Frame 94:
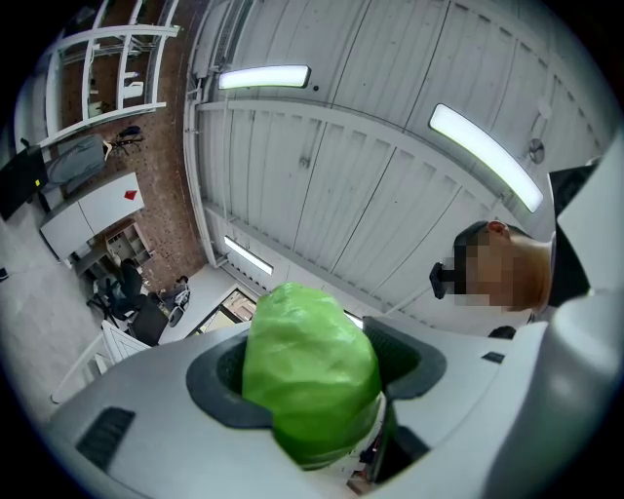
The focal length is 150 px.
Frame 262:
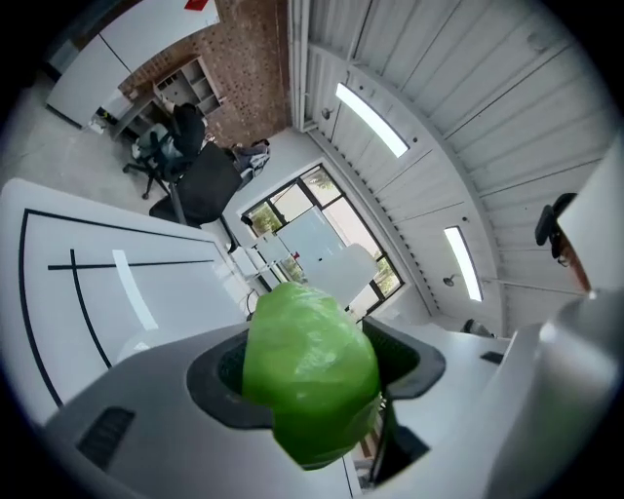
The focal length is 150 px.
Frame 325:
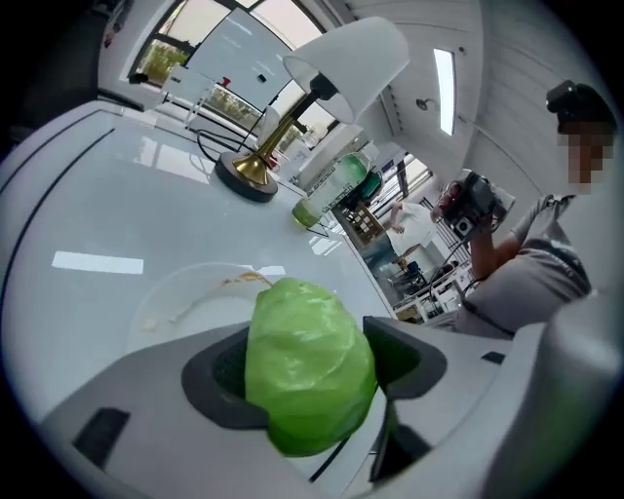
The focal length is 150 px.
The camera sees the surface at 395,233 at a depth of 1.50 m.
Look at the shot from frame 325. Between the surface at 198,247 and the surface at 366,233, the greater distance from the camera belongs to the surface at 366,233.
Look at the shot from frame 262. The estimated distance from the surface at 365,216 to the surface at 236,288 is 3.13 m.
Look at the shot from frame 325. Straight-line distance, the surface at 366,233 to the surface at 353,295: 3.62 m.
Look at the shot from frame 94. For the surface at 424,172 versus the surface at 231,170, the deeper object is the surface at 231,170.
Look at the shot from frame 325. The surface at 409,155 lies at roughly 4.02 m from the camera.
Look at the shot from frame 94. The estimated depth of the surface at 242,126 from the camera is 1.59 m.
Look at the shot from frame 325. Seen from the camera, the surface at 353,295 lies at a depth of 0.31 m.
